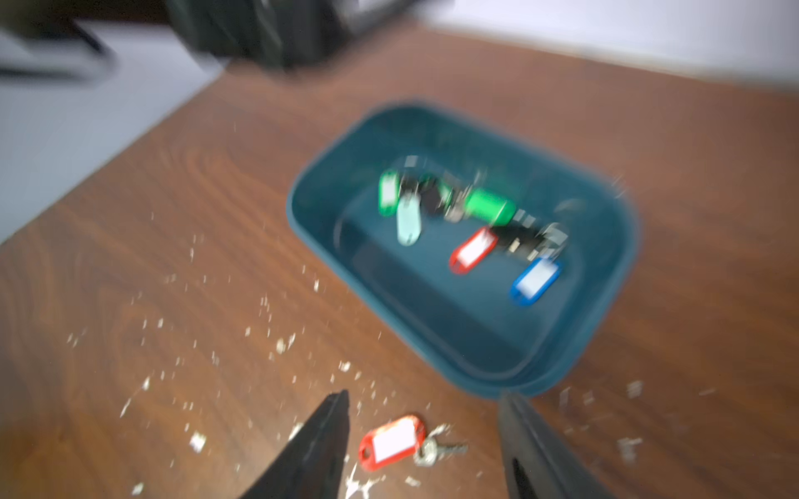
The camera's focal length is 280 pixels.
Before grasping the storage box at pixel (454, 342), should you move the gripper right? yes
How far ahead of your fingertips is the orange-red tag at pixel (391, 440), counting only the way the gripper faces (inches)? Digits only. 2.2
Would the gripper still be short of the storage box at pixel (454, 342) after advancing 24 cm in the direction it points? no
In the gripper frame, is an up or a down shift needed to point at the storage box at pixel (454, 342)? down
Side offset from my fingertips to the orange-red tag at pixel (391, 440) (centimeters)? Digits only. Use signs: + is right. -1.4
